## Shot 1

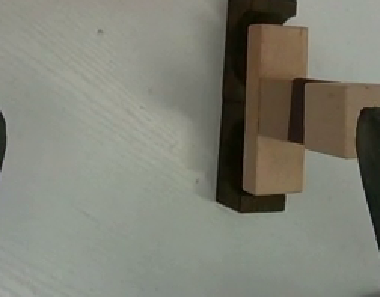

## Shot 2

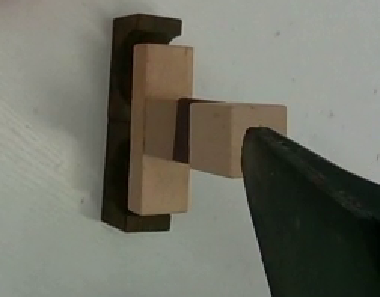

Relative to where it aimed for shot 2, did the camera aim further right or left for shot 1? left
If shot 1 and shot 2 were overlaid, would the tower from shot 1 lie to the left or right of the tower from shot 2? right
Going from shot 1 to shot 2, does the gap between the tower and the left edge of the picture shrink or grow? shrink
